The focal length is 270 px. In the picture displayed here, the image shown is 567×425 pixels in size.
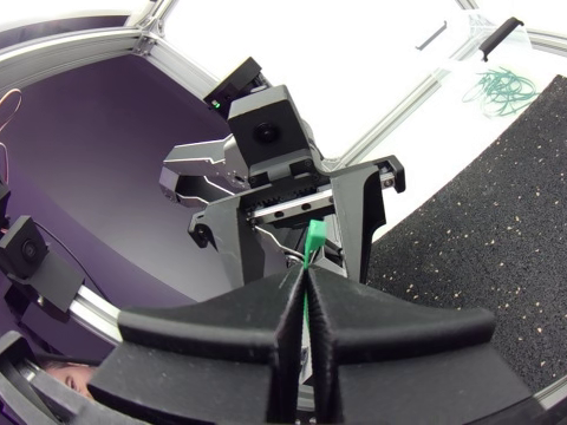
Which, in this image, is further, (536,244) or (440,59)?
(440,59)

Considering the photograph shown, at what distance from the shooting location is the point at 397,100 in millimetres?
694

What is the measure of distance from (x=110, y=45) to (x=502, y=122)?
0.901 meters

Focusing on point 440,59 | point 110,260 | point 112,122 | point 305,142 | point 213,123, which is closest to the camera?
point 305,142

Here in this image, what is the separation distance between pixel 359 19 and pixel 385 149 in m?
0.381

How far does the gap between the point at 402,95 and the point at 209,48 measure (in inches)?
22.92

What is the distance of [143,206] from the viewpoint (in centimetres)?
147.0

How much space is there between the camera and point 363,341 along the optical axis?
3.8cm

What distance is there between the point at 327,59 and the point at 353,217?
26.36 inches

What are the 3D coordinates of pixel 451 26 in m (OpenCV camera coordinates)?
(0.395, -0.448, 0.434)

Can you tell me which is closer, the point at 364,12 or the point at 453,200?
the point at 453,200

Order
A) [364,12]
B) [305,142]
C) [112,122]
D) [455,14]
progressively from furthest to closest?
[112,122], [364,12], [455,14], [305,142]

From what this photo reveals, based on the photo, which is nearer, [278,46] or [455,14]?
[455,14]

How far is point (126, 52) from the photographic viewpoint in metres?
0.564

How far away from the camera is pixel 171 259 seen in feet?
4.605

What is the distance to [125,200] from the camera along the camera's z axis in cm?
140.1

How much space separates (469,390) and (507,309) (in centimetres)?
32.2

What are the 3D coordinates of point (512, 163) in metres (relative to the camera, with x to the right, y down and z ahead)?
(0.363, -0.074, 0.309)

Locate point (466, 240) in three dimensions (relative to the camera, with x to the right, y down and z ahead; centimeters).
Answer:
(26.9, 4.5, 33.2)

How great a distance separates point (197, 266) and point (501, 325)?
149.6 cm

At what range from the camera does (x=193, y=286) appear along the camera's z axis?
1.394 m

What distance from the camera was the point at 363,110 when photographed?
72.9 cm

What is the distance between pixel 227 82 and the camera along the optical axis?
8.03 inches
